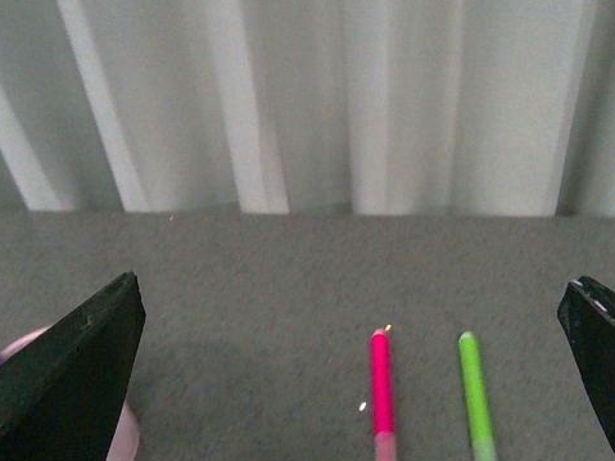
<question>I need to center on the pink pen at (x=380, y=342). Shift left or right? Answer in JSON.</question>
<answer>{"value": "right"}</answer>
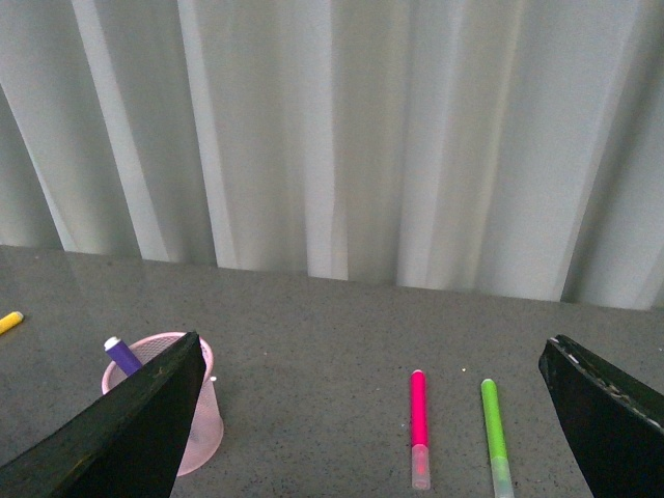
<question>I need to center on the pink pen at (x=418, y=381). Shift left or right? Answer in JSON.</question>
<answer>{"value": "right"}</answer>
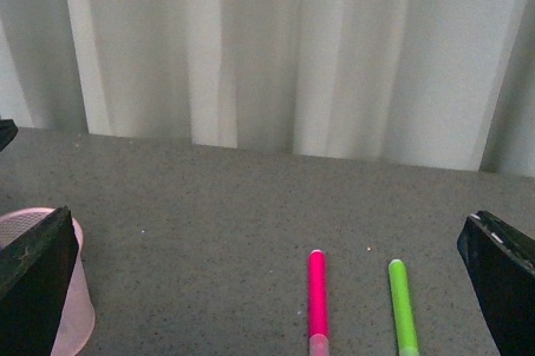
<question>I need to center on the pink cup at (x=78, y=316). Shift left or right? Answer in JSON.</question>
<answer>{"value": "left"}</answer>
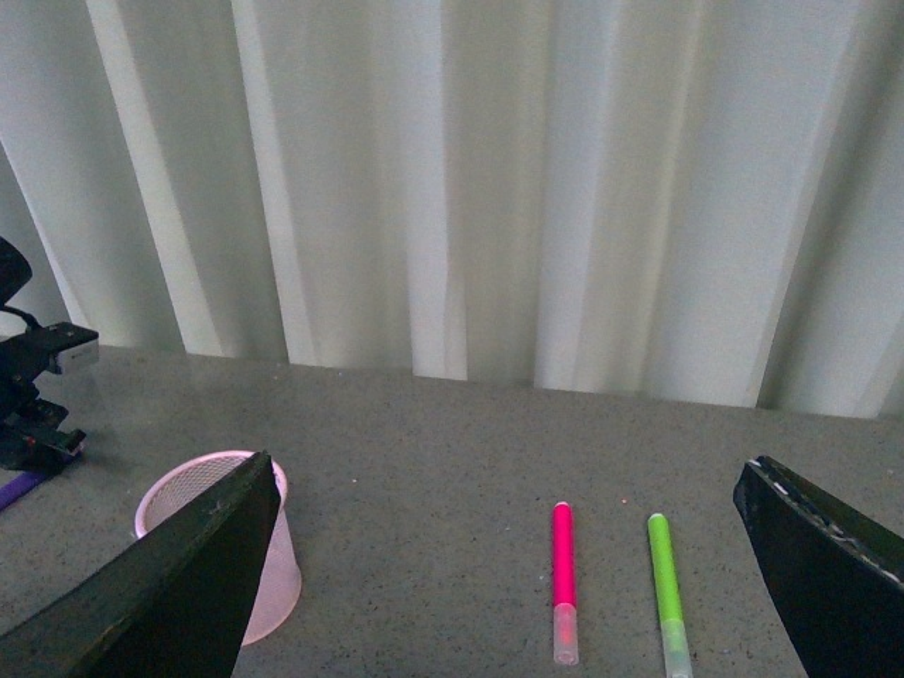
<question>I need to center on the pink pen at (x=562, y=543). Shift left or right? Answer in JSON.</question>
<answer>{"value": "right"}</answer>
